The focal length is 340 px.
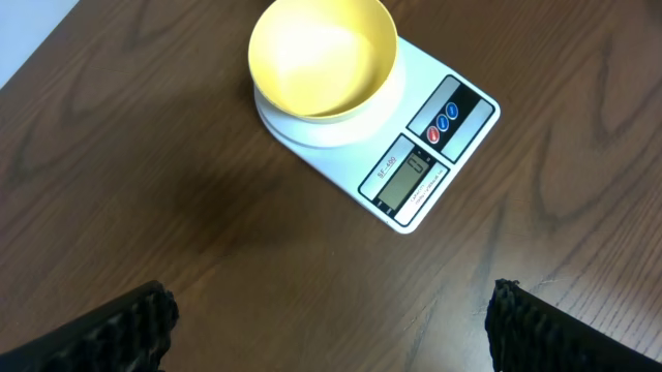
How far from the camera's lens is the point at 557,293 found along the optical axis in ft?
0.93

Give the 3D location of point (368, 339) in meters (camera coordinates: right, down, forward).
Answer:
(0.031, 0.133, 0.291)

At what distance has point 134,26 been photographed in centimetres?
39.1

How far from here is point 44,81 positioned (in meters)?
0.39

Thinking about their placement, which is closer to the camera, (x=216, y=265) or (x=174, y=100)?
(x=216, y=265)

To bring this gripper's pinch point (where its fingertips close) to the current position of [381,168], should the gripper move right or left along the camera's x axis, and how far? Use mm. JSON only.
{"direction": "right", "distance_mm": 44}

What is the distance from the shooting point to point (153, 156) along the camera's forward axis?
352mm

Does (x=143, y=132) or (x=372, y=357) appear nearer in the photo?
(x=372, y=357)

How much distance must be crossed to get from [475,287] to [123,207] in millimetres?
350

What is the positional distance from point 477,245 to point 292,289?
0.562 ft

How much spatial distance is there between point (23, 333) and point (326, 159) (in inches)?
13.54

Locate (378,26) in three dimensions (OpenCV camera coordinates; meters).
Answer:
(0.037, -0.133, 0.278)

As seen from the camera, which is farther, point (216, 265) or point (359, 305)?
point (216, 265)

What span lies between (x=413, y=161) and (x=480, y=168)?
0.07 metres

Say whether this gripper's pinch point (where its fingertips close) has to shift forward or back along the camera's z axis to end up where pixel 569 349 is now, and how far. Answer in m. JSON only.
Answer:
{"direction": "back", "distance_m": 0.030}

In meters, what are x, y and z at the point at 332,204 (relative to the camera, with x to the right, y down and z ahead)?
(-0.001, 0.017, 0.320)

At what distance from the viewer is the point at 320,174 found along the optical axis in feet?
1.07

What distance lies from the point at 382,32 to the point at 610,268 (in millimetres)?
277

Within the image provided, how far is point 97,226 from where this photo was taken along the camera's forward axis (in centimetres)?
34.3

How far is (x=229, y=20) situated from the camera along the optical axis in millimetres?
378

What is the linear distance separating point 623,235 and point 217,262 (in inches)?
14.31

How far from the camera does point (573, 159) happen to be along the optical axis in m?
0.30

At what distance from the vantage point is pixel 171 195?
13.40 inches

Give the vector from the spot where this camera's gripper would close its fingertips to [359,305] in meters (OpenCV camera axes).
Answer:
(0.024, 0.072, 0.203)

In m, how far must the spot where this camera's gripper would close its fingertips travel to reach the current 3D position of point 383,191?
0.21
